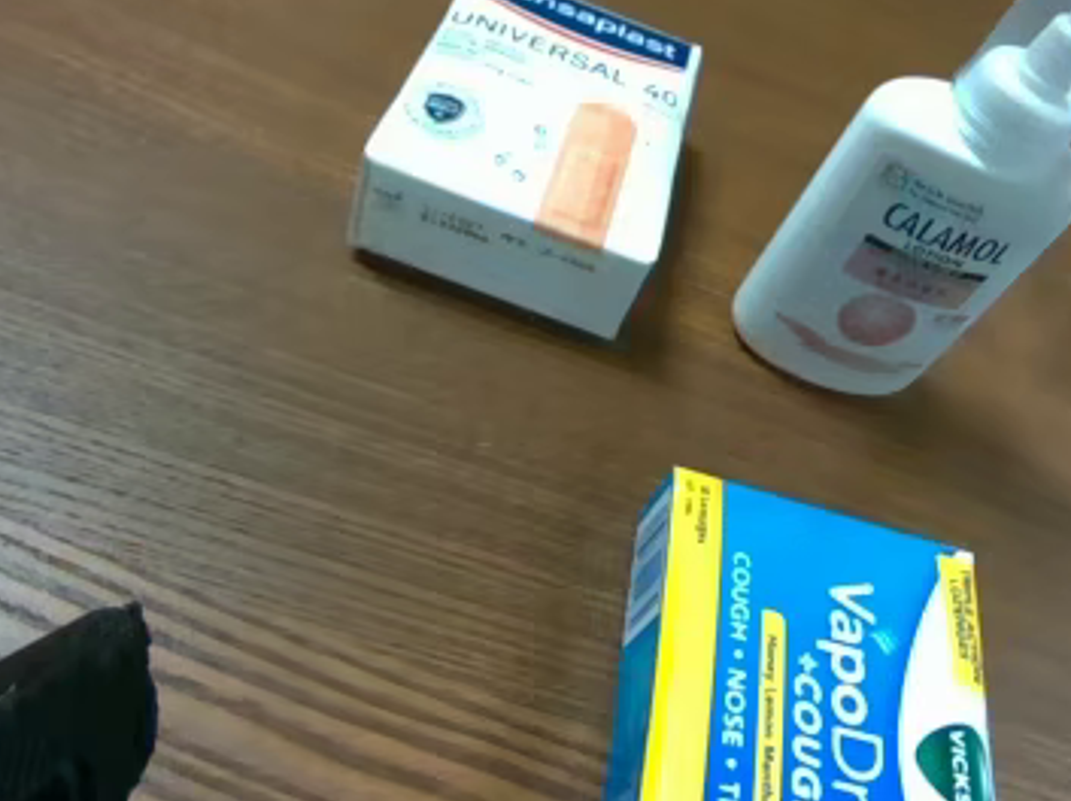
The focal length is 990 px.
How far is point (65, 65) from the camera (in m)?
0.285
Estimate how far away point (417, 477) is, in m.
0.240
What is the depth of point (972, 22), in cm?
49.7
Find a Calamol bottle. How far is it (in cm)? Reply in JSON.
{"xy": [945, 192], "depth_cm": 23.8}
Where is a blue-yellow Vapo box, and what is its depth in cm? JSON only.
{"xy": [802, 702], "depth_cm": 20.3}
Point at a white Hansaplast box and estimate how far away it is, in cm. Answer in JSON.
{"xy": [520, 162], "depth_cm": 26.3}
